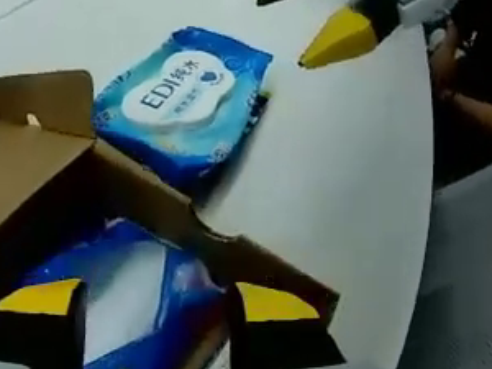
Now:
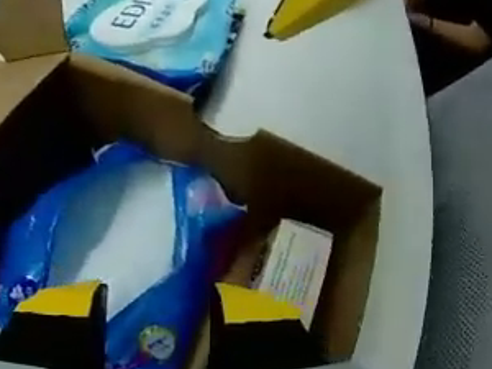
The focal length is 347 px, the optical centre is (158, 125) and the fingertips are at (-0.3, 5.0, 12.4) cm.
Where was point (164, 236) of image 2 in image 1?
[150, 303]
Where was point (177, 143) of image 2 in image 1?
[175, 231]
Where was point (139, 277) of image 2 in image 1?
[123, 332]
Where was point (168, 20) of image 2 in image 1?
[192, 105]
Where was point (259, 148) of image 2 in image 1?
[238, 250]
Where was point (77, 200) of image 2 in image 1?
[84, 264]
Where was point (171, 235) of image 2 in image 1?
[156, 303]
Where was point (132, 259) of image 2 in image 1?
[120, 317]
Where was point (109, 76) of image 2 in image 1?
[124, 169]
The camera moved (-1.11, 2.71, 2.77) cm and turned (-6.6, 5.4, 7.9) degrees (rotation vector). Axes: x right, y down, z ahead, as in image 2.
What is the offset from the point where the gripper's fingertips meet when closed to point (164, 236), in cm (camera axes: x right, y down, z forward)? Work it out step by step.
In image 1: (150, 303)
Lens distortion: large, but it has little effect on this depth
With the camera's turn undone = (150, 303) rotated by (6.6, -5.4, -7.9) degrees = (139, 257)
Disparity in x = 139 - 164 = -25 px
Pixels from centre = 139 - 158 = -19 px
Depth = (focal length × move right - pixels from centre × move ahead) / disparity = (347 × (-1.11) - (-19) × 2.77) / (-25) = (-385.17 - (-52.63)) / (-25) = -332.54 / (-25) = 13.3 cm
Right of the camera = (x - centre x) × depth / focal length = (164 - 158) × 13.3 / 347 = 0.2 cm
Down from the camera = (y - centre y) × depth / focal length = (236 - 125) × 13.3 / 347 = 4.3 cm
From the fingertips = (right, down, depth) - fingertips = (0.2, 4.3, 13.3) - (-0.3, 5.0, 12.4) = (0.5, -0.7, 0.9) cm
Is that point where the fingertips would close? maybe
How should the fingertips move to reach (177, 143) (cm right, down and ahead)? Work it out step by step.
In image 1: (175, 231)
Lens distortion: too large to triangulate
Estimated depth ≈ 15.7 cm
Right of the camera = (x - centre x) × depth / focal length = (177 - 158) × 15.7 / 347 = 0.9 cm
Down from the camera = (y - centre y) × depth / focal length = (143 - 125) × 15.7 / 347 = 0.8 cm
From the fingertips = (right, down, depth) - fingertips = (0.9, 0.8, 15.7) - (-0.3, 5.0, 12.4) = (1.2, -4.2, 3.3) cm
Is that point where the fingertips would close? no
